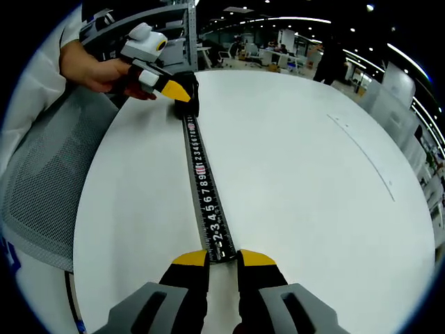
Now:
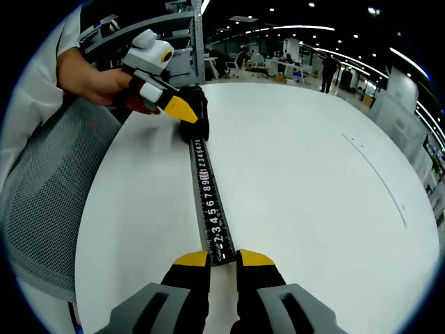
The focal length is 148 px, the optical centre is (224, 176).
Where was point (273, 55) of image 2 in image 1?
[267, 45]
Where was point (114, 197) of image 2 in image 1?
[114, 167]
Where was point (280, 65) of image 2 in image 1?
[274, 55]
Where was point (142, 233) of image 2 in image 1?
[140, 193]
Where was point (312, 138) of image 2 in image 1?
[296, 116]
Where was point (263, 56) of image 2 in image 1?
[257, 46]
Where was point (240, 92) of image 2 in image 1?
[231, 78]
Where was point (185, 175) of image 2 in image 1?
[178, 144]
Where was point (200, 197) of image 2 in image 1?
[191, 158]
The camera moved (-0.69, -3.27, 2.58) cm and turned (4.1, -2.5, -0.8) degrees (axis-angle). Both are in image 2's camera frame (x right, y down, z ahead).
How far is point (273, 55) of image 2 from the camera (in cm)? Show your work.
Match in image 1: (267, 45)
Lens distortion: too large to triangulate
Estimated depth ≈ 349.8 cm
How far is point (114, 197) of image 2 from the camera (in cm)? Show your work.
Match in image 1: (114, 167)
Lens distortion: too large to triangulate
Estimated depth ≈ 17.0 cm
